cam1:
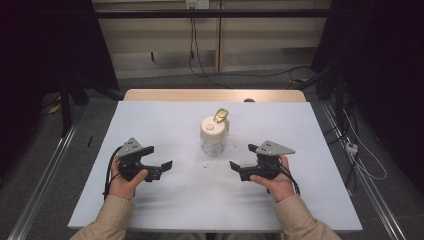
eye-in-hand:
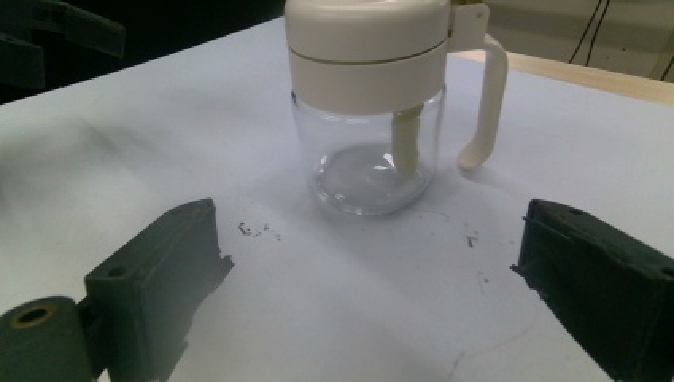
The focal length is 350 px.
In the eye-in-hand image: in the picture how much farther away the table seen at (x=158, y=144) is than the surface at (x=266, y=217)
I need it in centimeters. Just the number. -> 7.8
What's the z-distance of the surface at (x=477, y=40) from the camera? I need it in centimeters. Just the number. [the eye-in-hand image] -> 16.9
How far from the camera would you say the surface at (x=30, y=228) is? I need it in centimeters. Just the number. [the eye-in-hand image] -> 22.4
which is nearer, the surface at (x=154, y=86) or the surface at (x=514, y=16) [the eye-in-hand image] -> surface at (x=154, y=86)
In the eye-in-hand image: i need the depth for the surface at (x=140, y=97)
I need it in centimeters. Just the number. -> 36.7
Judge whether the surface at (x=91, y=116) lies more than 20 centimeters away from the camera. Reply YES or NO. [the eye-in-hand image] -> YES.
